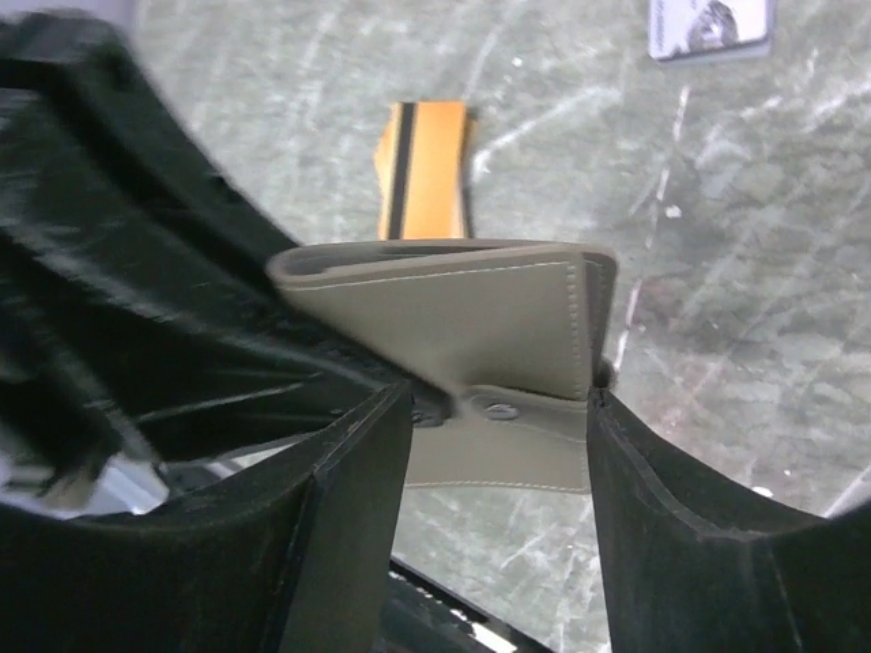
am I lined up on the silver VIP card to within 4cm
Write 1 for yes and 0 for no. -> 0
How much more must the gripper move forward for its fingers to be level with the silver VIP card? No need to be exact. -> 21cm
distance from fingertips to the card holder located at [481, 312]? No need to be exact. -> 2cm
